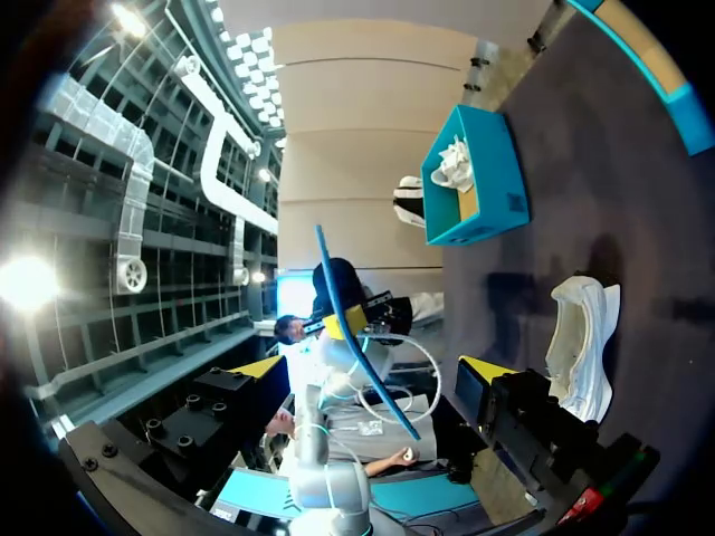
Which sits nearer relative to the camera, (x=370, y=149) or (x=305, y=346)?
(x=305, y=346)

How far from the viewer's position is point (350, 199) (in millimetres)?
2090

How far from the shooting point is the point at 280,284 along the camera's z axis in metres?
1.873

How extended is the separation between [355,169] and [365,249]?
788 millimetres

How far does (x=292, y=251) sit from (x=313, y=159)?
932 millimetres

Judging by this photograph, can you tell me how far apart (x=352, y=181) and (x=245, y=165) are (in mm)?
5395

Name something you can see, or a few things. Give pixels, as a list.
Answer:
- sneaker [581,335]
- insole [325,259]

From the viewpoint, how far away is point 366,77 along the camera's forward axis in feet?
5.139

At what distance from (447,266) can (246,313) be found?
689.3 cm

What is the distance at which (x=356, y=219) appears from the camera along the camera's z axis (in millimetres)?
2103

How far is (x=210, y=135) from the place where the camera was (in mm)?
3275

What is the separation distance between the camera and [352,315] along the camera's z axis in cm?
26.3

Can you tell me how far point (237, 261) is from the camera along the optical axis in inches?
213.05

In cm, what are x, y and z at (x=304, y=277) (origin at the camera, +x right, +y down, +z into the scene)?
(-57.3, 2.3, 190.0)

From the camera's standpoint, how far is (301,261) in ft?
6.788

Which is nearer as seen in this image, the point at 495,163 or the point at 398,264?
the point at 495,163

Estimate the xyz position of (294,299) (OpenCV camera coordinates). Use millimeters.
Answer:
(-656, 209, 1874)

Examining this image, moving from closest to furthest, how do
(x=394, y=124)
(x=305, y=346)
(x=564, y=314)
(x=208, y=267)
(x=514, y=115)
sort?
(x=564, y=314), (x=514, y=115), (x=305, y=346), (x=394, y=124), (x=208, y=267)
